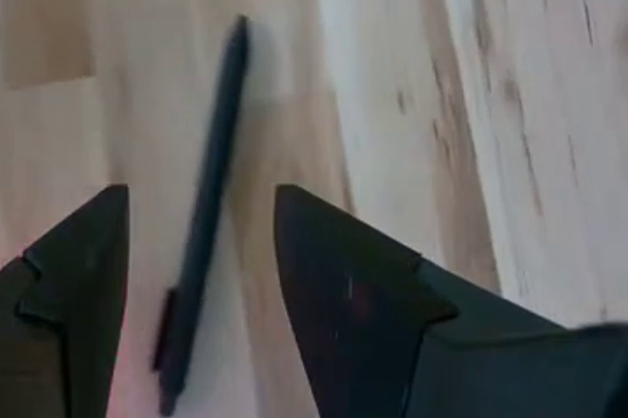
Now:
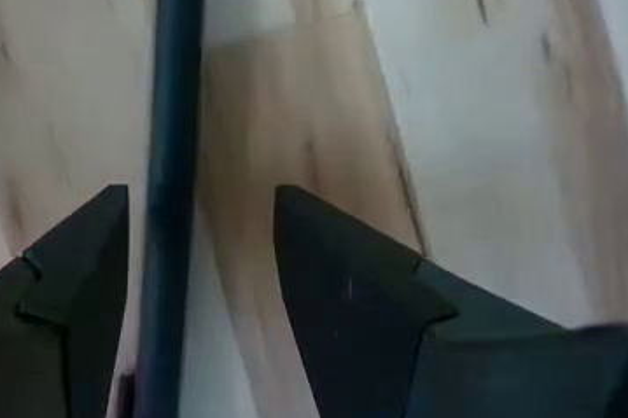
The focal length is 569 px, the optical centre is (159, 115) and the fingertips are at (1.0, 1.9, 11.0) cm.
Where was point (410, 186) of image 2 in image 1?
[352, 207]
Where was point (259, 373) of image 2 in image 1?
[253, 315]
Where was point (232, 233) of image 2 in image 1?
[244, 222]
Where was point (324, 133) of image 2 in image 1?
[305, 170]
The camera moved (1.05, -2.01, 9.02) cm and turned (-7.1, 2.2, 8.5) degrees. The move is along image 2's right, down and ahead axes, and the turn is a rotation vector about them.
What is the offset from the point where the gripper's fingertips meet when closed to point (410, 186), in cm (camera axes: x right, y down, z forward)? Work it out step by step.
In image 1: (352, 207)
Lens distortion: small
With the camera's turn undone = (352, 207) rotated by (7.1, -2.2, -8.5) degrees = (332, 108)
Disparity in x = 332 - 410 = -78 px
Pixels from centre = 332 - 159 = 173 px
Depth = (focal length * move right - pixels from centre * move ahead) / disparity = (569 * 1.05 - 173 * 9.02) / (-78) = (597.45 - 1560.46) / (-78) = -963.01 / (-78) = 12.3 cm
Right of the camera = (x - centre x) * depth / focal length = (410 - 159) * 12.3 / 569 = 5.4 cm
Down from the camera = (y - centre y) * depth / focal length = (186 - 115) * 12.3 / 569 = 1.5 cm
From the fingertips = (right, down, depth) - fingertips = (5.4, 1.5, 12.3) - (1.0, 1.9, 11.0) = (4.4, -0.4, 1.3) cm
Between the fingers? maybe
